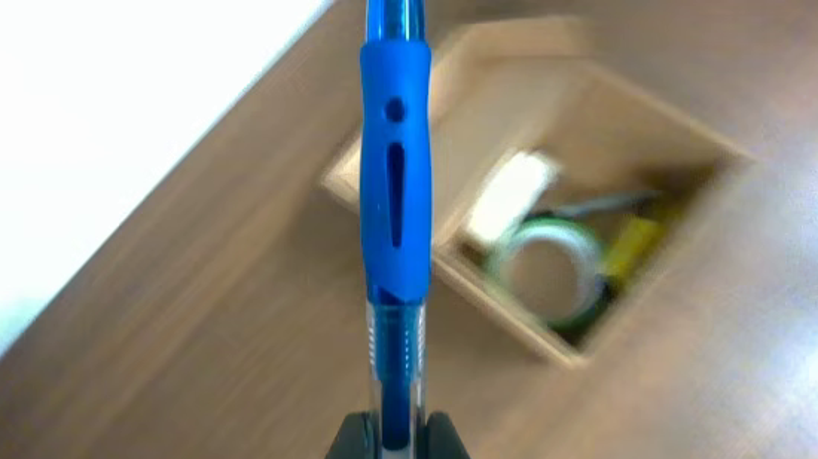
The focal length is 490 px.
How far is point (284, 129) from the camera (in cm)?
50.4
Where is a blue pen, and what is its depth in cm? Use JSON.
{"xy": [396, 52], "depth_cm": 6.9}
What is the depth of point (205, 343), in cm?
47.8
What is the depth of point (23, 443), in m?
0.491
